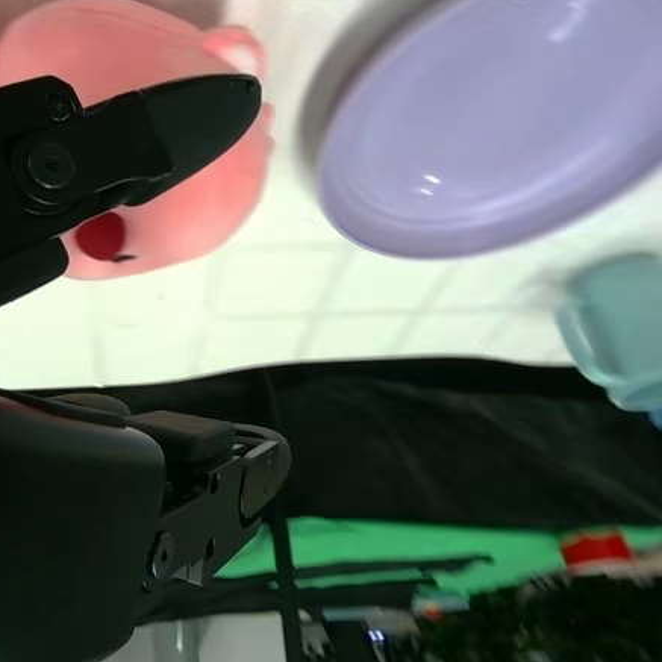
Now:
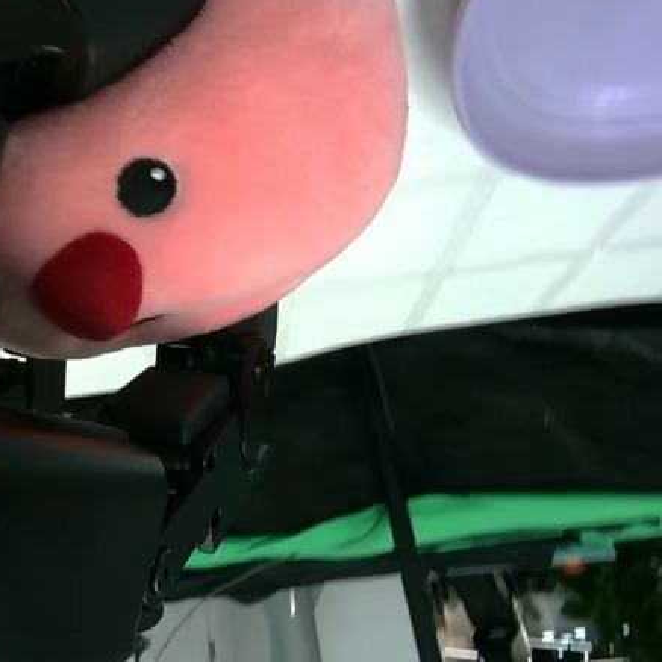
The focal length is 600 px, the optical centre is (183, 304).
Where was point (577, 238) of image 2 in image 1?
[412, 299]
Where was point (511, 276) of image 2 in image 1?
[369, 324]
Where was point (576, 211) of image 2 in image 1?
[409, 278]
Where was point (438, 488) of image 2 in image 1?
[315, 512]
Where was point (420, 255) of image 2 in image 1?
[303, 298]
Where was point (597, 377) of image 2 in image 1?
[449, 430]
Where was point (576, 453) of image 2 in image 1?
[428, 491]
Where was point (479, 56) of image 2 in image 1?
[334, 168]
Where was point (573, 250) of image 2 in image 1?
[410, 308]
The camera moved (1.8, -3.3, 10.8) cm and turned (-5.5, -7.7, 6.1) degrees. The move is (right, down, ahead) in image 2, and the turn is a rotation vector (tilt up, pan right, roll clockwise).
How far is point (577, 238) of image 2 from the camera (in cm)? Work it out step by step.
In image 1: (412, 299)
Lens distortion: too large to triangulate
Depth ≈ 33.5 cm
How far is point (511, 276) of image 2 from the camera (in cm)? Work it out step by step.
In image 1: (369, 324)
Lens distortion: small
Corrected for the turn = (369, 324) rotated by (5.5, 7.7, -6.1) degrees = (460, 240)
Shift in x = 460 − 511 = -51 px
Pixels from centre = 460 − 183 = 277 px
Depth = (focal length × move right − pixels from centre × move ahead) / shift = (600 × 1.8 − 277 × 10.8) / (-51) = (1080 − 2991.6) / (-51) = -1911.6 / (-51) = 37.5 cm
